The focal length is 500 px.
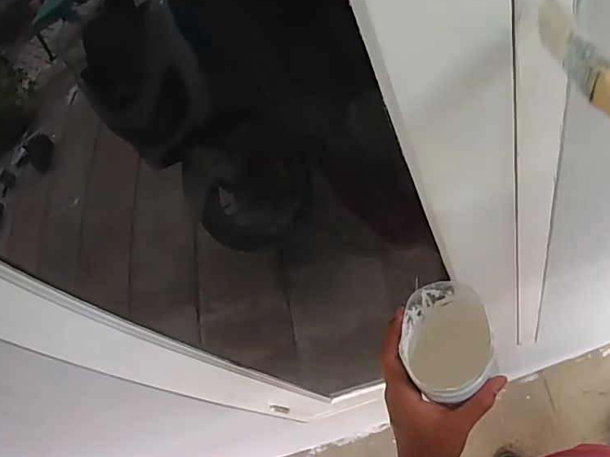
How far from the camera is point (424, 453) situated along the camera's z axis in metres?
0.41

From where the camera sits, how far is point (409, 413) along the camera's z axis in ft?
1.38

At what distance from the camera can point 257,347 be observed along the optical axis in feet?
5.99

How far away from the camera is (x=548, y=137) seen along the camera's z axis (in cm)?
39.2

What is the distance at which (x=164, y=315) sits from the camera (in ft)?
6.74

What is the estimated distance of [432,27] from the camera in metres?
0.26

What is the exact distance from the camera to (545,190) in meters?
0.47

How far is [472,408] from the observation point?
1.316 feet
